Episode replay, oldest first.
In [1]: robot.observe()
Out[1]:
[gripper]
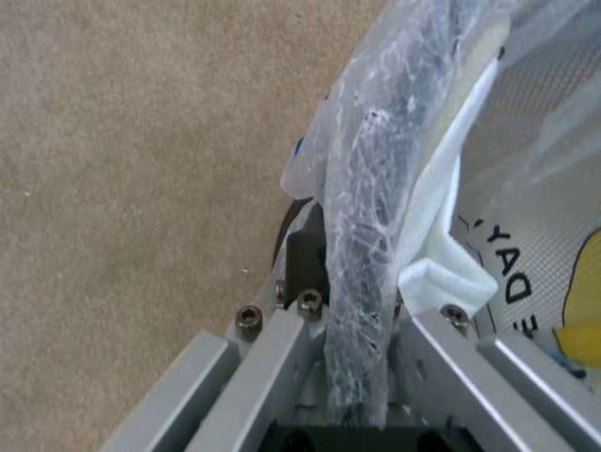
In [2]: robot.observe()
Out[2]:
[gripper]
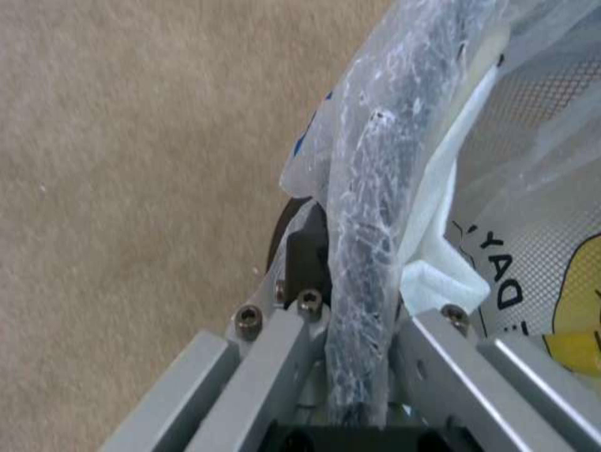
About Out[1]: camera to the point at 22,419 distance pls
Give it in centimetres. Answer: Approx. 29.9 cm.
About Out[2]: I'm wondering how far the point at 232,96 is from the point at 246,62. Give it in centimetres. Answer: Approx. 4.6 cm.
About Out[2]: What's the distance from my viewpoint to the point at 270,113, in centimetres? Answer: Approx. 42.1 cm.
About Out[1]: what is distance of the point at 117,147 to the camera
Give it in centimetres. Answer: Approx. 37.5 cm.
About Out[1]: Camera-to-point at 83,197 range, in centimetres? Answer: Approx. 35.5 cm.
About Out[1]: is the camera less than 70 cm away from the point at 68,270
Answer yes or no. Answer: Yes.
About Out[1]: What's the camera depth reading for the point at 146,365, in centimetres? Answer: Approx. 32.9 cm.
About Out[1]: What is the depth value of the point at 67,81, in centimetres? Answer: Approx. 38.2 cm.
